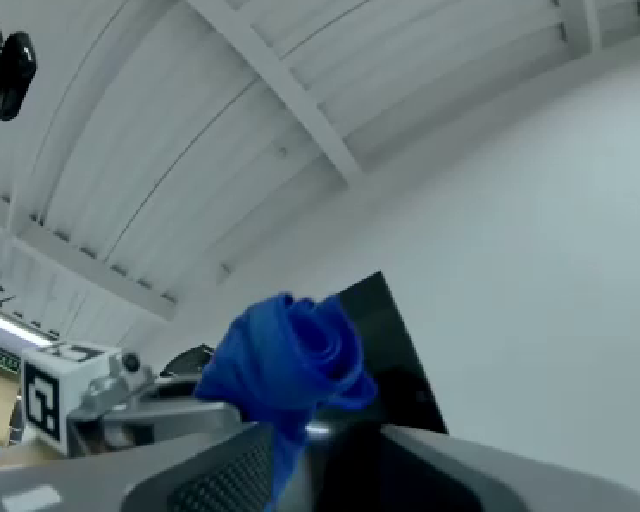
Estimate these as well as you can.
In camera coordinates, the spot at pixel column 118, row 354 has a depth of 0.6 feet.
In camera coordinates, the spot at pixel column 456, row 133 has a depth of 3.9 feet.
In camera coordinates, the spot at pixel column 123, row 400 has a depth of 0.5 feet.
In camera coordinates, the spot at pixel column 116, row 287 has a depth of 5.5 feet.
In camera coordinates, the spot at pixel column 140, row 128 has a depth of 4.0 feet.
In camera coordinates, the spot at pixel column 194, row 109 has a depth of 4.0 feet.
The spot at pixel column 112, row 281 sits 5.5 feet from the camera.
